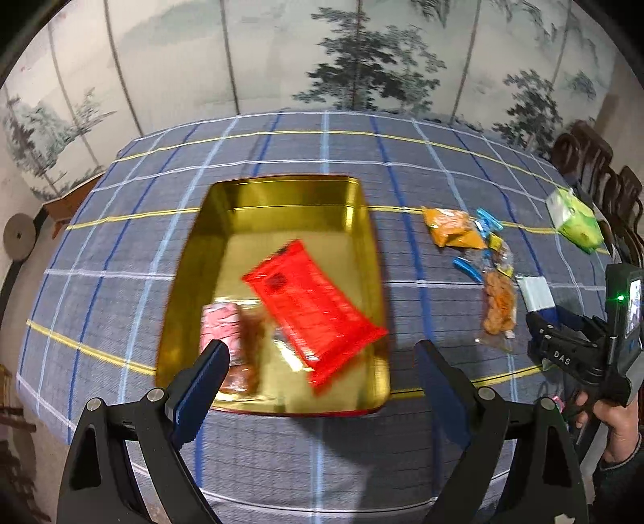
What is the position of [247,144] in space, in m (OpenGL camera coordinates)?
(-0.135, 0.239, -0.398)

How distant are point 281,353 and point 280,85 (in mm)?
1002

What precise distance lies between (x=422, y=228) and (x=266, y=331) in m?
0.218

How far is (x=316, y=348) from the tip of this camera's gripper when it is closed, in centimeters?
3.3

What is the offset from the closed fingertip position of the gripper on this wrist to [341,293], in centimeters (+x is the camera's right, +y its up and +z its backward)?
(1.5, 2.0, -5.1)

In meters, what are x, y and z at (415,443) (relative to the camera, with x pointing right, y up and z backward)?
(0.080, -0.143, -0.164)

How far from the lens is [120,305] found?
22.7cm

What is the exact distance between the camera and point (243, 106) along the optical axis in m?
0.852

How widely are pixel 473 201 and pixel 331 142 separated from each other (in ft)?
0.861

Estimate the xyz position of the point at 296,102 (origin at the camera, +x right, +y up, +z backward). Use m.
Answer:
(-0.103, 0.700, -0.840)

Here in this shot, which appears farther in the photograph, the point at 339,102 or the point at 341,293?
the point at 339,102

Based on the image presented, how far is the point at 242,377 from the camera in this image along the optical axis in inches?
6.99

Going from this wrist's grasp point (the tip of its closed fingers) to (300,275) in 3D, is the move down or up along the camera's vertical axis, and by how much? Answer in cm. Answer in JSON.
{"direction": "up", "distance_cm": 3.3}

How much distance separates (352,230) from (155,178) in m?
0.372

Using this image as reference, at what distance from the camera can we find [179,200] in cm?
32.0

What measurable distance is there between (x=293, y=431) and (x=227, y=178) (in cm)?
34.5

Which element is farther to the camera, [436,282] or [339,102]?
[339,102]

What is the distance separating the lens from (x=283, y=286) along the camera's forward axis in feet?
0.621

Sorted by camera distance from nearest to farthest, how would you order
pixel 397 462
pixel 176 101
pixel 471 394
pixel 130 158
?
pixel 471 394, pixel 397 462, pixel 130 158, pixel 176 101

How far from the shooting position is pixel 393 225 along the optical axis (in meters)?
0.289

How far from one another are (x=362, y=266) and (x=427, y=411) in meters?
0.157

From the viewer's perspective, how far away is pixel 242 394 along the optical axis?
0.175m

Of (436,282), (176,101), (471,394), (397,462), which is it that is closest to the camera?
(471,394)

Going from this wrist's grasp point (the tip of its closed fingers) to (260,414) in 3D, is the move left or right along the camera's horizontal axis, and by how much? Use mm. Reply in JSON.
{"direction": "left", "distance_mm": 39}

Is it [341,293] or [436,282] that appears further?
[436,282]

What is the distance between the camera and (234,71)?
701 millimetres

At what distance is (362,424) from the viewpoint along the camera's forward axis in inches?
6.96
